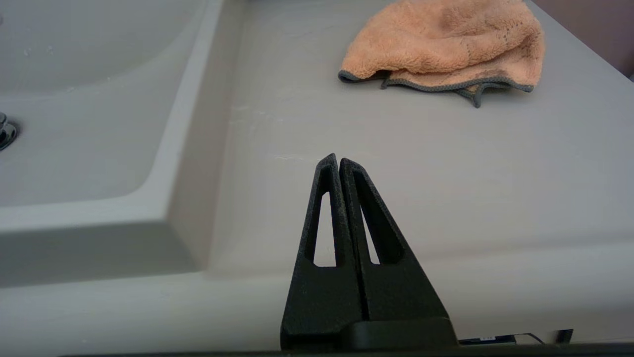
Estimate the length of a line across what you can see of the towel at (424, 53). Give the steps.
Physical size ~ 16.7 cm
Endpoints: (346, 53), (543, 53)
Apparent size = 543 - 346 = 197 px
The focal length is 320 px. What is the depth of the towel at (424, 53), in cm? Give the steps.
Depth = focal length * physical size / apparent size = 320 * 16.7 / 197 = 27.1 cm
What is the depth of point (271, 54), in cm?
33.4
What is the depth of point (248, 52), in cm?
34.0
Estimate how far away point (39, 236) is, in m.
0.17
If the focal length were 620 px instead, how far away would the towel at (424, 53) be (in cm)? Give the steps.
Depth = focal length * physical size / apparent size = 620 * 16.7 / 197 = 52.6 cm
